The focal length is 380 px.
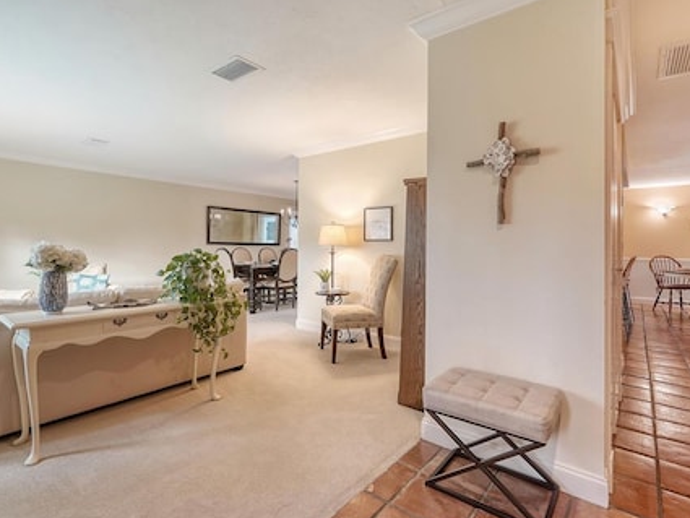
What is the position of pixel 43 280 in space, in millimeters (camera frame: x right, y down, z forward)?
(-1746, 121, 2113)

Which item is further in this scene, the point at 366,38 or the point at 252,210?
the point at 252,210

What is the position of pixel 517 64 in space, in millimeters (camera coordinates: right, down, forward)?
(859, -980, 1908)

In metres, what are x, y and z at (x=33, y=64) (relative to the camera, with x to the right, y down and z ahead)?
(-2.17, -1.35, 2.50)

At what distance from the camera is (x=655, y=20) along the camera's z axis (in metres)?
2.14

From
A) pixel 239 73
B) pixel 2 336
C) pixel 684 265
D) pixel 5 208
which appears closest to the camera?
pixel 2 336

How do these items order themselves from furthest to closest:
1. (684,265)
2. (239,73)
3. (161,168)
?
(684,265), (161,168), (239,73)

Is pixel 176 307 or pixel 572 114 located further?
pixel 176 307

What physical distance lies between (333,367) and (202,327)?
4.34ft

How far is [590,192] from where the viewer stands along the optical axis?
5.66 feet

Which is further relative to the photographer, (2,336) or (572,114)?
(2,336)

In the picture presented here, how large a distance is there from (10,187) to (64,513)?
523 centimetres

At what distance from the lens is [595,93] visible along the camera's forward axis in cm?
171

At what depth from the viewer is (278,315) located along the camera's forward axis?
20.1 ft

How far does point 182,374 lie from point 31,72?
2.50 metres

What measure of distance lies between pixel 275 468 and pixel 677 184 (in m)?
8.88

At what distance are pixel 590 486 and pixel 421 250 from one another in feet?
5.03

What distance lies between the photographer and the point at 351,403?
2.73m

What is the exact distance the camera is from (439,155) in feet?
7.07

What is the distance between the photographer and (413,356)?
8.90ft

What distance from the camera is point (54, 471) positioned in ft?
6.13

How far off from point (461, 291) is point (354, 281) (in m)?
2.64

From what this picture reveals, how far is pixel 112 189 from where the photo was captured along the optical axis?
19.9 feet
